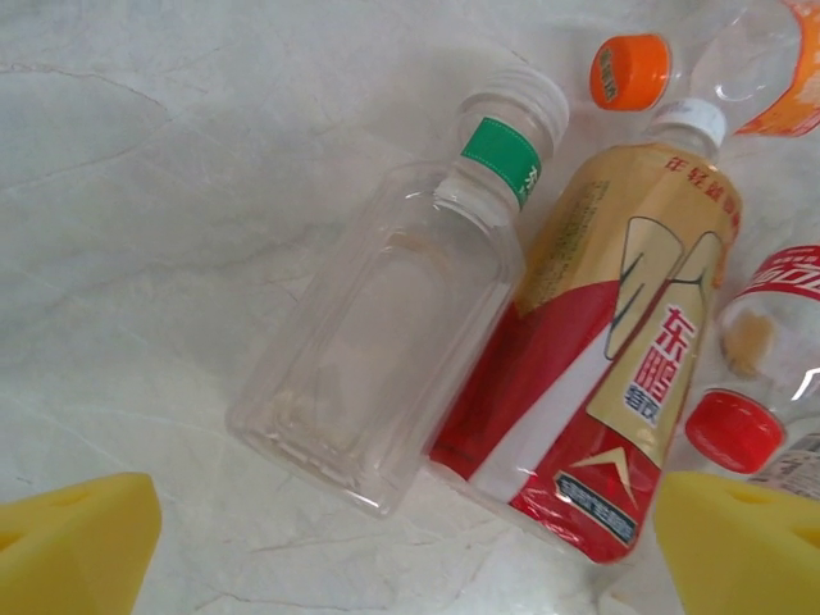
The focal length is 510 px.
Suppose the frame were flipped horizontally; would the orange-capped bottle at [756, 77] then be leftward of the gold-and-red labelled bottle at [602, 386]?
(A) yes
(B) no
(A) yes

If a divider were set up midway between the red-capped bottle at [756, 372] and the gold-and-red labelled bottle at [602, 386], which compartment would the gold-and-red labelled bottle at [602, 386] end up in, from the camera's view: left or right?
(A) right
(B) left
(B) left

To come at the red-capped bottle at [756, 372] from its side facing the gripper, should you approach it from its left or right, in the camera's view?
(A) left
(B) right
(A) left

